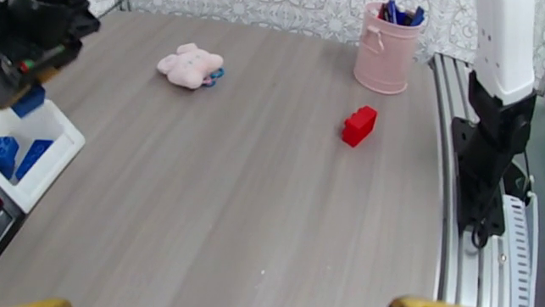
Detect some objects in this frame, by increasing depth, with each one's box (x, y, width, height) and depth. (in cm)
- red toy brick: [342, 106, 35, 42]; 40.1 cm
- pink metal bucket: [354, 3, 67, 91]; 44.0 cm
- pink plush toy: [157, 43, 67, 46]; 49.0 cm

